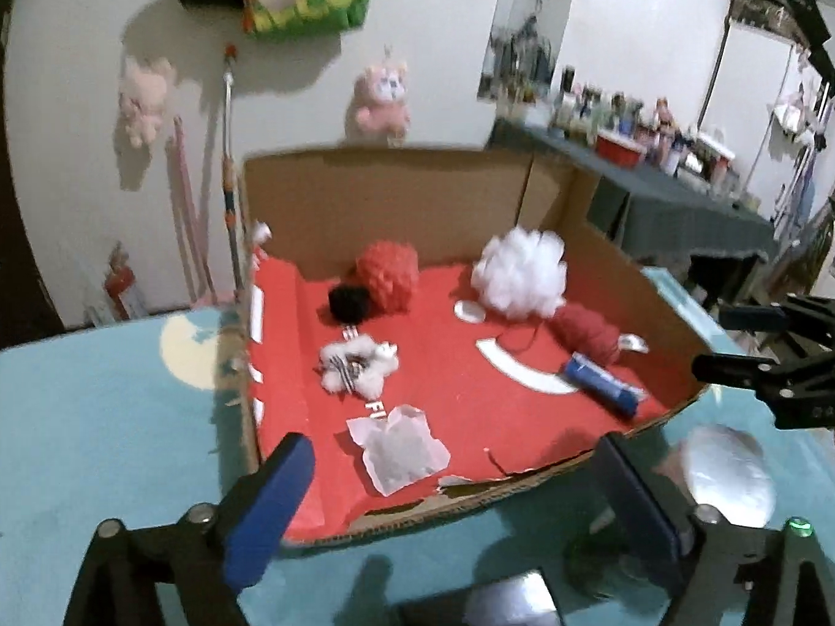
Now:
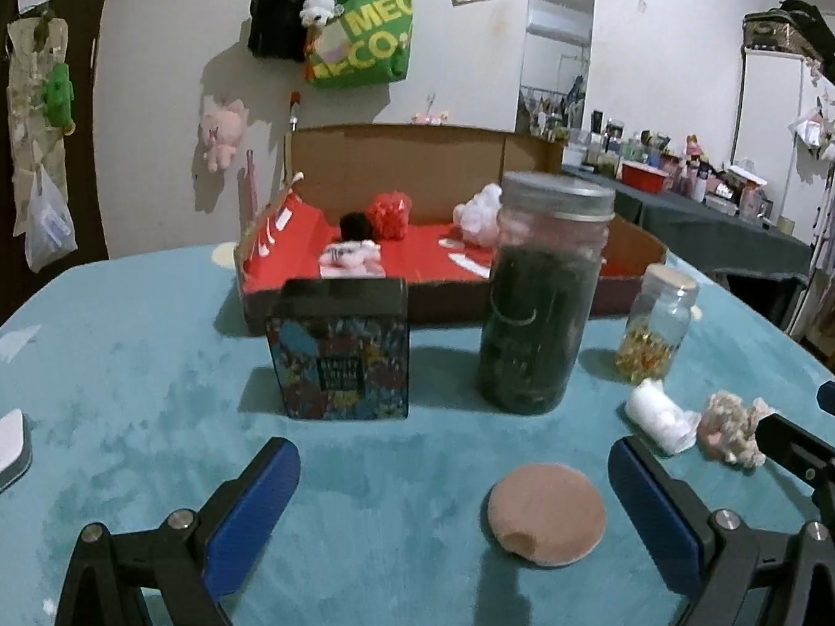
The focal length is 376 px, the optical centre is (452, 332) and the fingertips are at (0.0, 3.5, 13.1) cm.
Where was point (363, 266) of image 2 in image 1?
[387, 396]
